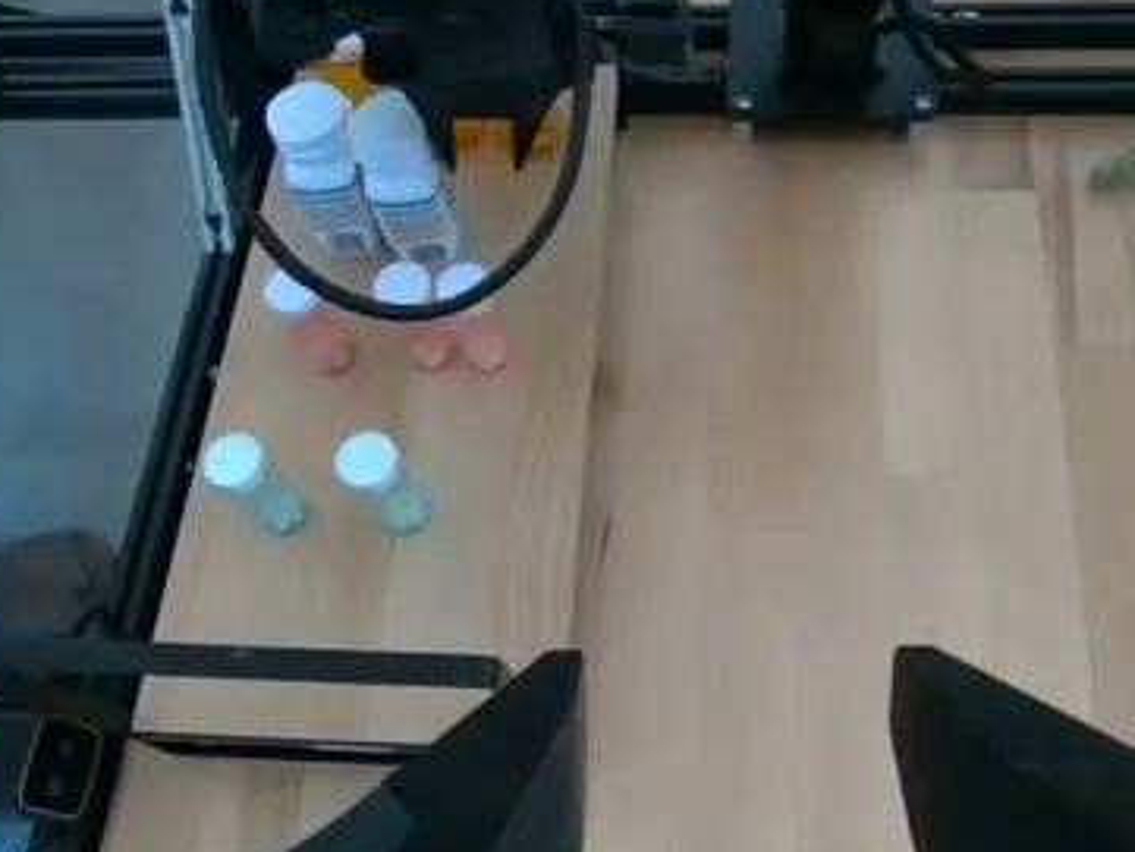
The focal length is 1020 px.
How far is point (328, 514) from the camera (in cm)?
49.6
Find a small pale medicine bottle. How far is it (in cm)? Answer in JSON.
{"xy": [240, 476], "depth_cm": 43.4}
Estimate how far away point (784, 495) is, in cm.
53.3
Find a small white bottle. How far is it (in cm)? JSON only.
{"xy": [388, 130], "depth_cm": 47.9}
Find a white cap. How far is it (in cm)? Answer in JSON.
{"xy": [366, 457], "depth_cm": 43.3}
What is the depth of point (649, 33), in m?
0.427
